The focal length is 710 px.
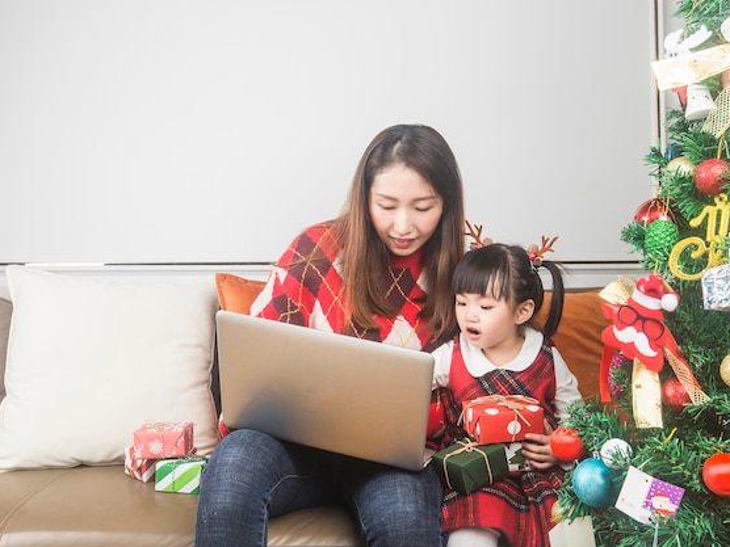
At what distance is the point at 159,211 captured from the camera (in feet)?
6.96

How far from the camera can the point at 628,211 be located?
2.16 meters

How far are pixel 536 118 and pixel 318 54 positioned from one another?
2.24 ft

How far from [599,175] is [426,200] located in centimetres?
88

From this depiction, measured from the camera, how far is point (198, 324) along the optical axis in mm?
1766

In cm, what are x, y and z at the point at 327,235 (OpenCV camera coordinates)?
(-9, -9, 162)

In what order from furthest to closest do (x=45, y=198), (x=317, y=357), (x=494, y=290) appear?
(x=45, y=198) > (x=494, y=290) > (x=317, y=357)

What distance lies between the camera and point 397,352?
1032mm

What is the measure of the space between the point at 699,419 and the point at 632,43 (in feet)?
4.68

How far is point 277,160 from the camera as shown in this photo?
2.12 meters

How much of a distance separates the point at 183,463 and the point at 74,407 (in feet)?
1.09

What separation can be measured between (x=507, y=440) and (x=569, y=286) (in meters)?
0.97

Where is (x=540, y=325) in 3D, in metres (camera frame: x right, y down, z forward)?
(0.40, 0.12, 1.63)

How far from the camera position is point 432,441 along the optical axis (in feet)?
4.84

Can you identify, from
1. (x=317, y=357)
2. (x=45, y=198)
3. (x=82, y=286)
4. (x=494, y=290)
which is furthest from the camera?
(x=45, y=198)

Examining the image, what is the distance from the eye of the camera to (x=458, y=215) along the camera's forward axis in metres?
1.58

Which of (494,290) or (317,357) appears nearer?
(317,357)

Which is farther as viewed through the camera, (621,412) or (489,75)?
(489,75)

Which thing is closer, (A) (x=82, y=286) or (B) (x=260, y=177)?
(A) (x=82, y=286)

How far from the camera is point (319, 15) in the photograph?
6.94ft

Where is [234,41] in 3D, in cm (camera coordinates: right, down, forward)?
(-39, -69, 212)

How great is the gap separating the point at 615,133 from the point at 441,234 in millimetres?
878

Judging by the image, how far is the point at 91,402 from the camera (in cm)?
162
